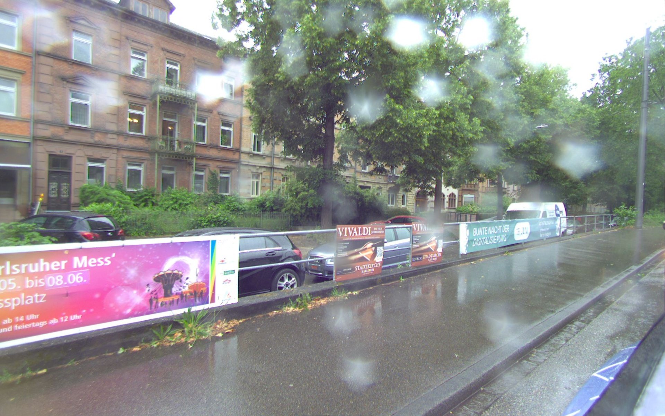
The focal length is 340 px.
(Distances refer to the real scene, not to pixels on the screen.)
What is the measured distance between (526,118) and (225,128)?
77.9 ft

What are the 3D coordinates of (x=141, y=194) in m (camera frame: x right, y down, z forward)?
(-11.81, -0.58, 21.75)

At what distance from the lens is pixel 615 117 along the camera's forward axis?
109 feet

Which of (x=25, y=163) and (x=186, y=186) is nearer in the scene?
(x=25, y=163)

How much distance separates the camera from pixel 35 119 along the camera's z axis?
1897cm

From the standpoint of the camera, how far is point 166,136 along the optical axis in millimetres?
22311

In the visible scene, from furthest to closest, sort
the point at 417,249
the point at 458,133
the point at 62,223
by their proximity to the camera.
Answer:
the point at 458,133 → the point at 62,223 → the point at 417,249

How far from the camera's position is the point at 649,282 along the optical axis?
6.83 m

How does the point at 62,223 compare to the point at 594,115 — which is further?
the point at 594,115

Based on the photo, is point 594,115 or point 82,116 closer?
point 82,116

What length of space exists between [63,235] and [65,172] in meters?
12.9

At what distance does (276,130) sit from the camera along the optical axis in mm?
16607

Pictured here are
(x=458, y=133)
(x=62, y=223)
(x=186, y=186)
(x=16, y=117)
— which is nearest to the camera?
(x=62, y=223)

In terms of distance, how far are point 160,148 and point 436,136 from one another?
17389mm

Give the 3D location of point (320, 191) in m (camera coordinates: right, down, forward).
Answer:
(-0.36, -0.57, 15.97)

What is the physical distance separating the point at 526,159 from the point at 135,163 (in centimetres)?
2982

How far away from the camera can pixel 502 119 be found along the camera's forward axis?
21.5 metres

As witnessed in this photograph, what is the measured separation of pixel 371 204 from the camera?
2735 cm

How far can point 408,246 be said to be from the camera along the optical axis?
6492mm

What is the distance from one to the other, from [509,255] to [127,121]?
2797 cm

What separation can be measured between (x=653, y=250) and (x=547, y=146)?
2194cm

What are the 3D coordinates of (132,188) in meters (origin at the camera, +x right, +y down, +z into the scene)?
(-12.86, -1.01, 22.63)

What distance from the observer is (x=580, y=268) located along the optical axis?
7.42 meters
